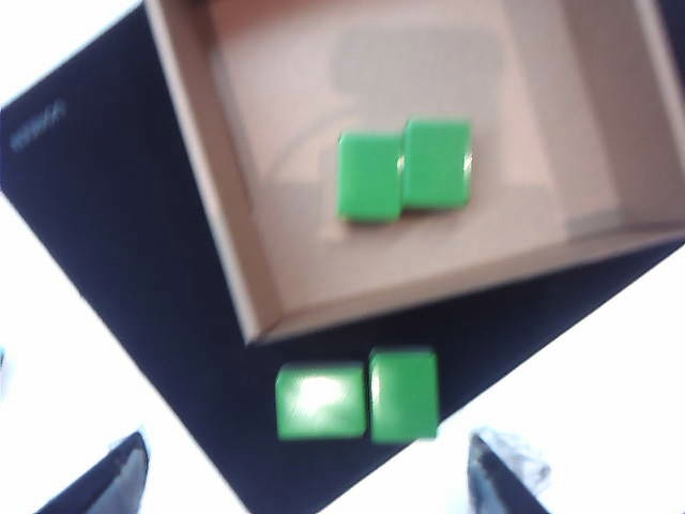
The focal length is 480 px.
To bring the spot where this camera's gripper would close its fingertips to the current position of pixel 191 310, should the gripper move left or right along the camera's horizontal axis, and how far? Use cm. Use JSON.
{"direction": "left", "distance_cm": 7.9}

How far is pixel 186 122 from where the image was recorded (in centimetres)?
20.6

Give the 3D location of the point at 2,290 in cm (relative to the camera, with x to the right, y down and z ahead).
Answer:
(-19.6, 1.8, 27.4)

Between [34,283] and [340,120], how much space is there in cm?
19.3

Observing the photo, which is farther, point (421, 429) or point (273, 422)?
point (273, 422)

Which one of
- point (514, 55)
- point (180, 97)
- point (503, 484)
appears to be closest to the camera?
point (503, 484)

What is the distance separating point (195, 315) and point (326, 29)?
6.72 inches

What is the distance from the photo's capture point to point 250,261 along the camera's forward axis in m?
0.230

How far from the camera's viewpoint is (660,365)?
262mm

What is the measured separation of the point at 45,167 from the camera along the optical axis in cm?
27.0

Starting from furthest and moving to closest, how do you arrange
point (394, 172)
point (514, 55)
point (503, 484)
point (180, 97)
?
1. point (514, 55)
2. point (394, 172)
3. point (180, 97)
4. point (503, 484)

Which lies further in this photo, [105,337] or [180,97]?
[105,337]

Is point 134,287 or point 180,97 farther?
point 134,287

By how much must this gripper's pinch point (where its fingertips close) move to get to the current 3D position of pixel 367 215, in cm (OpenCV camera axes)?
(1.7, -5.9, 14.4)

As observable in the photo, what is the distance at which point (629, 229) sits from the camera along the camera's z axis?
25.6 centimetres

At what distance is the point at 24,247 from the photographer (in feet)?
0.896

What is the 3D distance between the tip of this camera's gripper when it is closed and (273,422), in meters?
0.184

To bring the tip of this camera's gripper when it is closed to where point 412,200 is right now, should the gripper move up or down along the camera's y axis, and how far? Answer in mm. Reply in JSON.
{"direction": "up", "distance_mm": 66}

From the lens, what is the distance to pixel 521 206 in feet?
0.855

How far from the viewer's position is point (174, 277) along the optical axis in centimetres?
26.9

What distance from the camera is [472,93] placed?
0.853 feet

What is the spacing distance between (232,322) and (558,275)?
0.178m

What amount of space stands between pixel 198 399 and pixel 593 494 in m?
0.221

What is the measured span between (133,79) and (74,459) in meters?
0.214

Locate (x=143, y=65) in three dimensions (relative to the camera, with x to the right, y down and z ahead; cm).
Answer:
(-11.4, -10.5, 26.8)

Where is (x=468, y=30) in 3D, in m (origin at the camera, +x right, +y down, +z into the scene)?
(0.062, -0.121, 0.259)

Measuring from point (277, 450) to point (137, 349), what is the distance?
0.095 m
